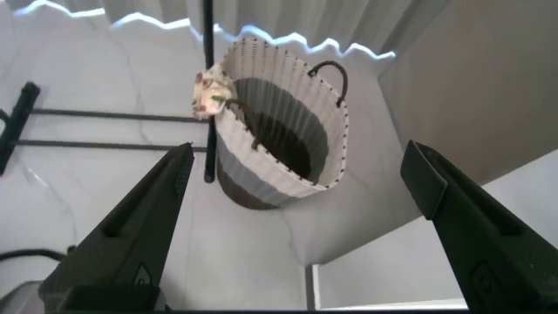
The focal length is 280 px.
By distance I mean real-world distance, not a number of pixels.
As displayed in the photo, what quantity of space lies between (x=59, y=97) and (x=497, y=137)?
165.9cm

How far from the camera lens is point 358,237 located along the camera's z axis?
1.109m

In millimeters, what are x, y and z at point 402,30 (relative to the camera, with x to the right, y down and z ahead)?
(680, -694, 1518)

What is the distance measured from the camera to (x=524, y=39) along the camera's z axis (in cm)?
91.0

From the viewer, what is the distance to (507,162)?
913 mm

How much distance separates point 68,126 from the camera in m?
1.084

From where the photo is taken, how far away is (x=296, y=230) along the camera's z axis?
1.071 meters

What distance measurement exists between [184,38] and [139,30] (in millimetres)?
222

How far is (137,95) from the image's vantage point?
1.217 metres

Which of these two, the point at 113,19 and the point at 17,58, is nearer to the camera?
the point at 17,58

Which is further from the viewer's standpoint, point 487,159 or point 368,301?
point 487,159

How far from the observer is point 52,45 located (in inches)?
49.14

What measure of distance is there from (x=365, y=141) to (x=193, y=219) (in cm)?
84.0

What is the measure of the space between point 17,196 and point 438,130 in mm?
1588

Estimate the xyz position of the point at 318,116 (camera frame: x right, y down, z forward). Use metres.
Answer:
(0.138, -0.138, 0.938)

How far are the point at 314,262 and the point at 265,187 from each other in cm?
39.0

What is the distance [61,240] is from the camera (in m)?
0.900

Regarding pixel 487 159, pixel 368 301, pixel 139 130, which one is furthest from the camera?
pixel 139 130

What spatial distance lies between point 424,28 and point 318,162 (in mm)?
943

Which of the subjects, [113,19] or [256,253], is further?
[113,19]

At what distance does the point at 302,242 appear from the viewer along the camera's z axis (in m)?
1.055

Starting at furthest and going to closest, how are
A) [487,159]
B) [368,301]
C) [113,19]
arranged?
[113,19]
[487,159]
[368,301]

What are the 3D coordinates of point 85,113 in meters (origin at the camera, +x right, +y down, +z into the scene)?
(-0.762, -0.177, 1.118)
